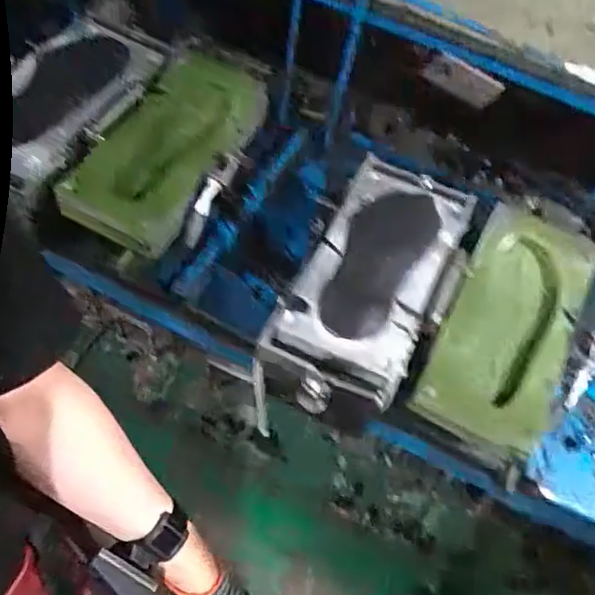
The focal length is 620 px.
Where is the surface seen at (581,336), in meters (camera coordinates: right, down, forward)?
(0.429, 0.060, 0.934)

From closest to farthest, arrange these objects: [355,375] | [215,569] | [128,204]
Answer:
[215,569], [355,375], [128,204]

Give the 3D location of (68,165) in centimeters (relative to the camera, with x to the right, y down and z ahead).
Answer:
(-36.6, -21.1, 99.1)

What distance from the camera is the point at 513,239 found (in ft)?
3.176

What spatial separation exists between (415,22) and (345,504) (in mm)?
1269

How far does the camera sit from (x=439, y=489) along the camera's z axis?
1613 millimetres

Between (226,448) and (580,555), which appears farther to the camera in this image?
(226,448)

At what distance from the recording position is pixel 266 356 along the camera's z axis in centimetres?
88.0

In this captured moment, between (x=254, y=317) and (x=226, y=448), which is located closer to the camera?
(x=254, y=317)

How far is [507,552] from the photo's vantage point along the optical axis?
4.948 ft

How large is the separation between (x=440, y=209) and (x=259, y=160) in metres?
0.342

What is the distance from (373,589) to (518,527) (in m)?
0.388

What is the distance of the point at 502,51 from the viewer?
1572 mm

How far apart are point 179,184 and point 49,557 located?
25.05 inches

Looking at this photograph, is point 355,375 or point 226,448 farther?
point 226,448

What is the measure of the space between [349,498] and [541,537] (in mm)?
477

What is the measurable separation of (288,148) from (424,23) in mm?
755

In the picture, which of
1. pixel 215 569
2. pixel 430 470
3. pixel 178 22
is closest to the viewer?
pixel 215 569

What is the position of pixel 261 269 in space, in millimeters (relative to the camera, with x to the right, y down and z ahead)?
(-68, -53, 1155)

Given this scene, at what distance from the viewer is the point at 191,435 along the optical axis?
1738mm

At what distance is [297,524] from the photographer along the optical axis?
63.71 inches

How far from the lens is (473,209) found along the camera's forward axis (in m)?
1.027

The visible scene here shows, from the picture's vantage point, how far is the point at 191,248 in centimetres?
105.2
